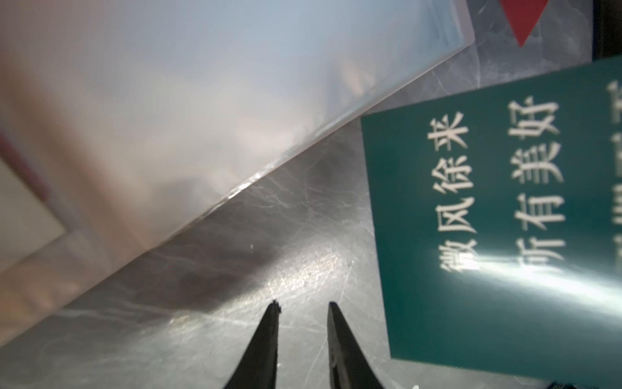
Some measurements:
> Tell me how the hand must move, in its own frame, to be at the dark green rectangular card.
Right: 6.0 cm, up: 6.4 cm and forward: 0.2 cm.
